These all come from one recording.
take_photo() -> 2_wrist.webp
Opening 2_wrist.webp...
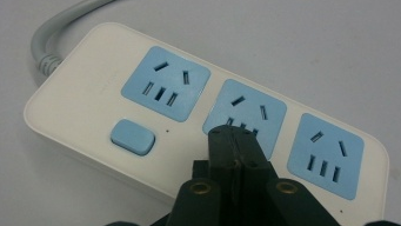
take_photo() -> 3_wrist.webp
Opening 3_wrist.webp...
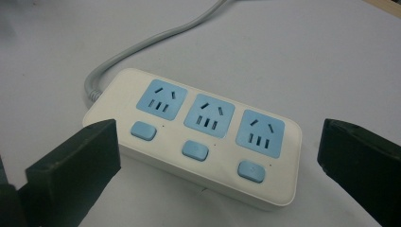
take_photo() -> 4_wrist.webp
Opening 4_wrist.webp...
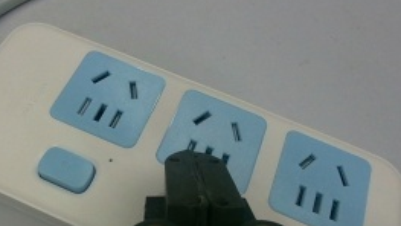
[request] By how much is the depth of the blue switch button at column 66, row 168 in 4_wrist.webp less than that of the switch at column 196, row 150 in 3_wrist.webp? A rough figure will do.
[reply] 4 cm
